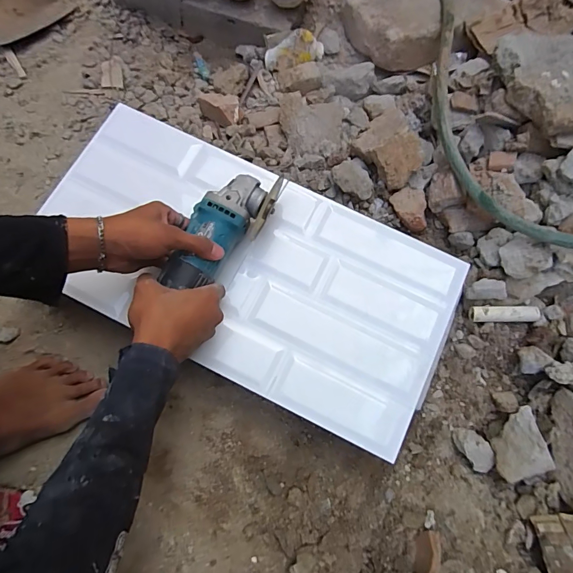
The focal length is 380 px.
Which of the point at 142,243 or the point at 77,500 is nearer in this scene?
the point at 77,500

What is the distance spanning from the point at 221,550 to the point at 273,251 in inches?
16.59

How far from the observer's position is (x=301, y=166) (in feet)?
2.146

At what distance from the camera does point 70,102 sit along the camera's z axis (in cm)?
69.9

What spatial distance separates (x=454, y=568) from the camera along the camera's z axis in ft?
1.507

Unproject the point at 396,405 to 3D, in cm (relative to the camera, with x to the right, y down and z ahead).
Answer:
(14.4, 15.6, 50.2)

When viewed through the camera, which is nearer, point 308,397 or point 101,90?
point 308,397

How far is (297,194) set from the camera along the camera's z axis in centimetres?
58.0

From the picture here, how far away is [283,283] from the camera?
1.799 feet

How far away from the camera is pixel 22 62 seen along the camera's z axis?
71.5 cm

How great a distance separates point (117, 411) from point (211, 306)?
147 millimetres

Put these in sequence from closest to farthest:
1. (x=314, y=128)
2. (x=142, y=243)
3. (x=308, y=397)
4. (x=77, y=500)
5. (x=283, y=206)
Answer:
1. (x=77, y=500)
2. (x=142, y=243)
3. (x=308, y=397)
4. (x=283, y=206)
5. (x=314, y=128)

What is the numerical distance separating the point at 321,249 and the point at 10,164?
1.769 feet

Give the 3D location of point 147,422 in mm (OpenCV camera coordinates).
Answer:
(-132, 130, 364)

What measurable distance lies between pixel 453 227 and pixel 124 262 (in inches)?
18.58

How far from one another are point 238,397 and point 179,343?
220mm

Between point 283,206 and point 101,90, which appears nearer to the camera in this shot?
point 283,206

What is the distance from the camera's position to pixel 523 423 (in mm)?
514

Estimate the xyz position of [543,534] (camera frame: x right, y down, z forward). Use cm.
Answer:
(31.4, 30.2, 46.7)

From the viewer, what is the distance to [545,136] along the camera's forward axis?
0.555 meters

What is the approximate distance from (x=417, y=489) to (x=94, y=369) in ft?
1.637

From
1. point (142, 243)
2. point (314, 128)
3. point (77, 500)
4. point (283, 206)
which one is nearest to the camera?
point (77, 500)

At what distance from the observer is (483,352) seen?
56.9 cm
